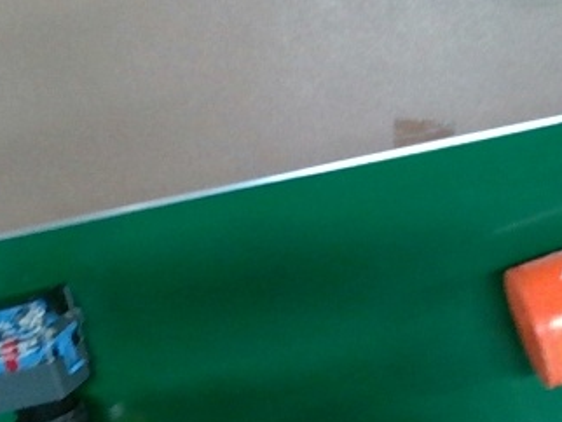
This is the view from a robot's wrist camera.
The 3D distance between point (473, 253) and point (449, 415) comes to 6.7 cm.
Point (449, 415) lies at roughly 26.4 cm from the camera.
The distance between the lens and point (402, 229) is 25.7 cm.
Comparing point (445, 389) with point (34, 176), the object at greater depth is point (34, 176).
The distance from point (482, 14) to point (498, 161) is 9.6 cm.
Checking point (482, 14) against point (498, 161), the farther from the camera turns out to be point (482, 14).
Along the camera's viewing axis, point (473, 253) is 25.6 cm out.
